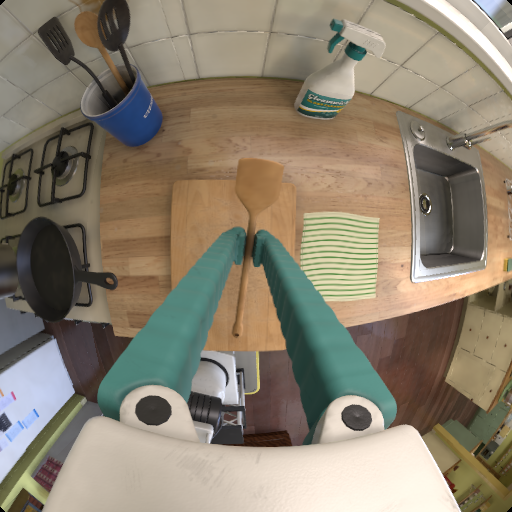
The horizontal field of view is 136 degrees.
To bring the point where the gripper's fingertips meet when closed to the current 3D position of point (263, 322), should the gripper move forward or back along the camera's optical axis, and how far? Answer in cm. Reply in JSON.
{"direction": "forward", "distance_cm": 13.5}

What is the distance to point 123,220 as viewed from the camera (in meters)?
0.411

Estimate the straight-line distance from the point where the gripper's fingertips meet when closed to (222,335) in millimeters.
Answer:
232

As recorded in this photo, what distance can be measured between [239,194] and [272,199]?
43 millimetres

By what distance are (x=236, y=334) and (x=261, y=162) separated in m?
0.288

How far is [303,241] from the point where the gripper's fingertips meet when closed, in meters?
0.183

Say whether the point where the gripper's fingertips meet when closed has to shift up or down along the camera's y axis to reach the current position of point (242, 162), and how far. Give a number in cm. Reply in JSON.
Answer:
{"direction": "up", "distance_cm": 10.3}

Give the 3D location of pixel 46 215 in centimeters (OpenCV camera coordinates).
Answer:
(-60.0, -11.6, 40.3)

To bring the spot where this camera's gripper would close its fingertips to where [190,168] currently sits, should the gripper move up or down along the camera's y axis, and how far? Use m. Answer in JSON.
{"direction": "up", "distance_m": 0.169}

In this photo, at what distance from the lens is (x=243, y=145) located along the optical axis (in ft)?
1.373

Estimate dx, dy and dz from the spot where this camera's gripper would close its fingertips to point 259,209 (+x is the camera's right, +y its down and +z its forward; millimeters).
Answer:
(14, -46, -27)

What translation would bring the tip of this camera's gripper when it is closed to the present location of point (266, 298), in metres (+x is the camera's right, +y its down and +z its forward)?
(0.031, 0.100, 0.130)

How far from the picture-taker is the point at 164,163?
407 millimetres

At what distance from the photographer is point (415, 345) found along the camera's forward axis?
1583 millimetres

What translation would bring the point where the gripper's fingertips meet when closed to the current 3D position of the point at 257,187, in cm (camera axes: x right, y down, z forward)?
(1.2, -7.3, -3.8)

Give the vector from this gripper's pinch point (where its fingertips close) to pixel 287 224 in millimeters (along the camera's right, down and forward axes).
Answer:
(72, -48, 119)

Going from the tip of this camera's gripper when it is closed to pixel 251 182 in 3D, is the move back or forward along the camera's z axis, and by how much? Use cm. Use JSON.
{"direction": "back", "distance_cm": 4.0}

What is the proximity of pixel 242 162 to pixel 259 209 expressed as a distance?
6.5cm

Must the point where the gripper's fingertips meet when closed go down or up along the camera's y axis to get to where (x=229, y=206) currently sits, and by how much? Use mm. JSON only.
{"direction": "up", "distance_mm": 82}

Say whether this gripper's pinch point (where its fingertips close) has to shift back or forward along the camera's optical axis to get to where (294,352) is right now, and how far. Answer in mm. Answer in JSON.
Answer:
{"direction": "back", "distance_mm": 197}
